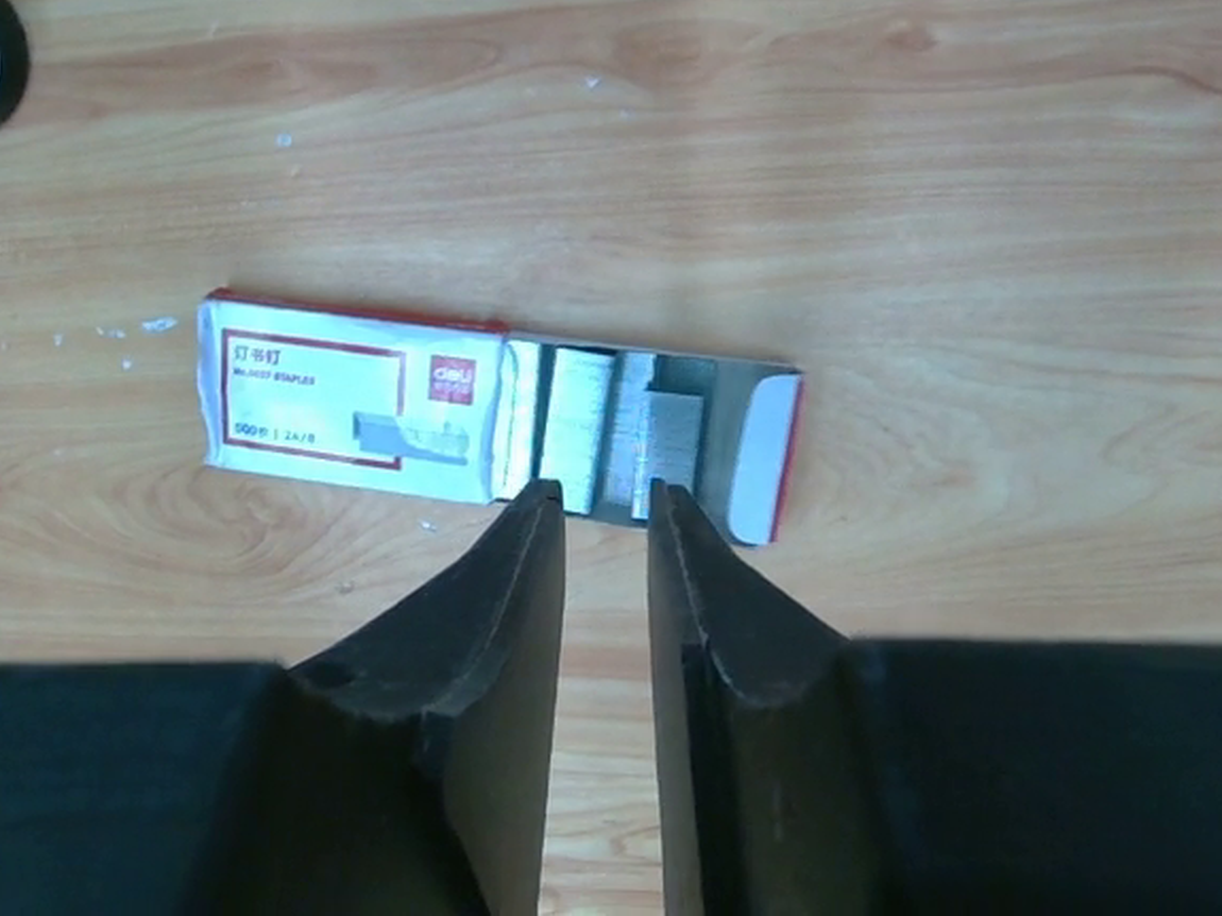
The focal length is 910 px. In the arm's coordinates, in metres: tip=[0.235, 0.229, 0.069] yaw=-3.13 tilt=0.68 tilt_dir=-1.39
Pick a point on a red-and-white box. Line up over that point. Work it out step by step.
Red-and-white box: pixel (353, 404)
Spot straight below the gripper: (610, 440)
Error right in the picture ≈ -0.056 m
Error up in the picture ≈ 0.008 m
Picture right, in the arm's axes = (cos(yaw), sin(yaw)) = (cos(-3.13), sin(-3.13)) = (-1.000, -0.012)
Picture up, in the arm's axes = (-sin(yaw), cos(yaw)) = (0.012, -1.000)
Move = error right × picture right + error up × picture up = -0.056 × (-1.000, -0.012) + 0.008 × (0.012, -1.000) = (0.056, -0.007) m
Target = tip + move = (0.235, 0.229) + (0.056, -0.007) = (0.291, 0.222) m
Length of the move = √(0.056² + (-0.007)²) = 0.056 m
Lined up before moving (within 0.02 m)? 0.056 ≥ 0.02, so no
